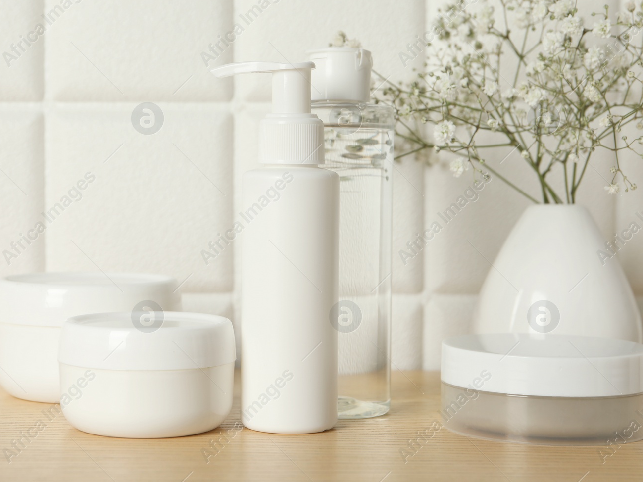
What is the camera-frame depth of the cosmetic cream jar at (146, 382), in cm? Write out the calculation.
Edge pixels: (59, 375), (233, 375)
True size parallel to the image plane ≈ 7.1 cm
Apparent size = 233 − 59 = 174 px
Focal length ≈ 2230 px
Depth = focal length × true size / apparent size = 2230 × 7.1 / 174 = 91.0 cm
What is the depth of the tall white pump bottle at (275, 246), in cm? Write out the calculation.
Edge pixels: (270, 61), (301, 433)
True size parallel to the image plane ≈ 15.4 cm
Apparent size = √((301 − 270)² + (433 − 61)²) = 373 px
Depth = focal length × true size / apparent size = 2230 × 15.4 / 373 = 92.1 cm
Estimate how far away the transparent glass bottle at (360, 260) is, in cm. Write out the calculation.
Edge pixels: (352, 104), (352, 419)
True size parallel to the image plane ≈ 13.6 cm
Apparent size = 419 − 104 = 315 px
Depth = focal length × true size / apparent size = 2230 × 13.6 / 315 = 96.3 cm
